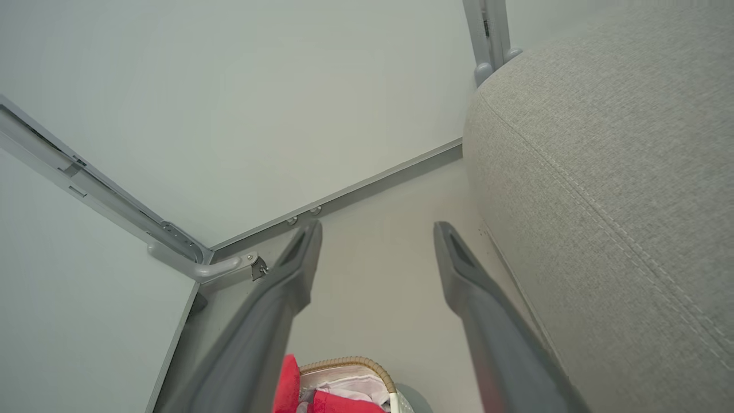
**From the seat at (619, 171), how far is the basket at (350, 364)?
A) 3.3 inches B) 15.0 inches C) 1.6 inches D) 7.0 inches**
B

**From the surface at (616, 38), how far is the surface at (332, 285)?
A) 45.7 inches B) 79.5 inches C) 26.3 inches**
C

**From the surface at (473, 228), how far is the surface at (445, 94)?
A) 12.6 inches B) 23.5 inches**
A

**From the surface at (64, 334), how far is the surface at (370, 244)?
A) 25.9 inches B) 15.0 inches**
A

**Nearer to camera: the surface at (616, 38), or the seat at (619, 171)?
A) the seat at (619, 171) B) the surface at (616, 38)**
A

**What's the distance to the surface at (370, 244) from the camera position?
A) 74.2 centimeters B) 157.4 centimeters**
A

